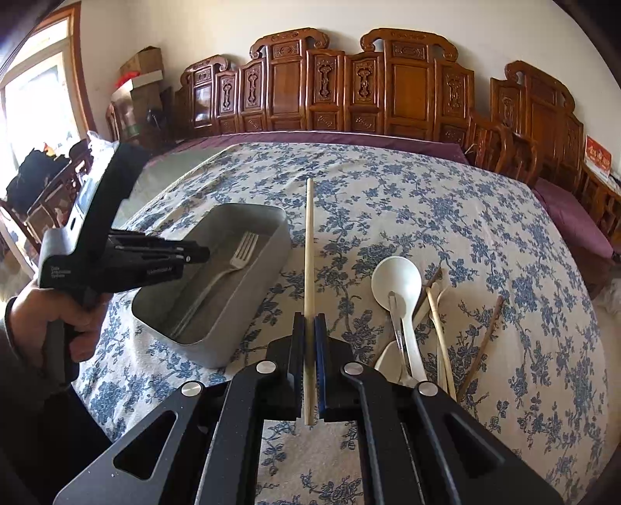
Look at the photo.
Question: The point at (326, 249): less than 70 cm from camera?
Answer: Yes

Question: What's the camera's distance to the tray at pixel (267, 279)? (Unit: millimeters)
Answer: ~269 mm

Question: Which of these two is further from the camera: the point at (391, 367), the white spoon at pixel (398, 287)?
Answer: The white spoon at pixel (398, 287)

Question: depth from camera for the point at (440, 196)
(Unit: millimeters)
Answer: ~406 mm

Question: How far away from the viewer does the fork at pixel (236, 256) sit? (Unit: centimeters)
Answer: ~31.8 cm

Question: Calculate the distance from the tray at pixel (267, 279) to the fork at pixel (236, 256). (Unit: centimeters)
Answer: ~7.6 cm

